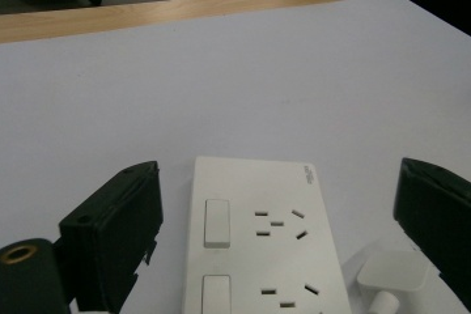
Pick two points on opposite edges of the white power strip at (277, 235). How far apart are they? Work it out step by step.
Physical span ≈ 8.4 cm
Edges: (189, 235), (331, 235)
Span in pixels = 331 - 189 = 142 px
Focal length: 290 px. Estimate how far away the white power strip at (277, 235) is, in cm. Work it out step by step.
Distance = focal length * physical span / span in pixels = 290 * 8.4 / 142 = 17.2 cm
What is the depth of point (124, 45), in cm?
29.6
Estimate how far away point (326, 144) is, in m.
0.254
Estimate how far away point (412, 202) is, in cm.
8.6
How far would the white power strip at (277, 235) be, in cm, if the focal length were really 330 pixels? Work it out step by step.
Distance = focal length * physical span / span in pixels = 330 * 8.4 / 142 = 19.5 cm
